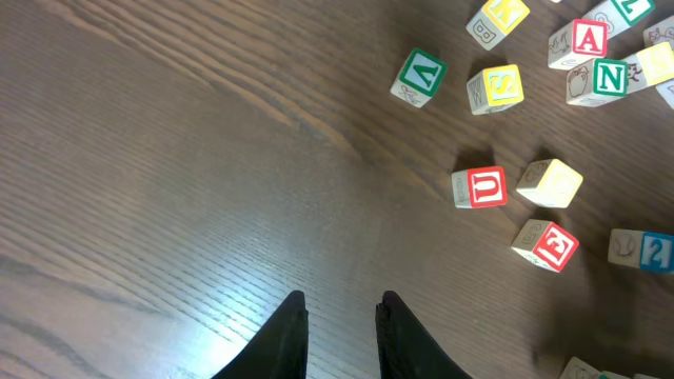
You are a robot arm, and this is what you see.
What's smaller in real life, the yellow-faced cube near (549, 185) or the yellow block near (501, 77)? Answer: The yellow block
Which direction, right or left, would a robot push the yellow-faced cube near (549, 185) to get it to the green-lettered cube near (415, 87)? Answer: Left
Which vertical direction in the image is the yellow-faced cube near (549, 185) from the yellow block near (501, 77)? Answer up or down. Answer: Down
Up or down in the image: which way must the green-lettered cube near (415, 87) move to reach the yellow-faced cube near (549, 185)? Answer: Down
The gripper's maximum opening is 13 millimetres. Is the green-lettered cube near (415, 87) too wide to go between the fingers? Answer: Yes
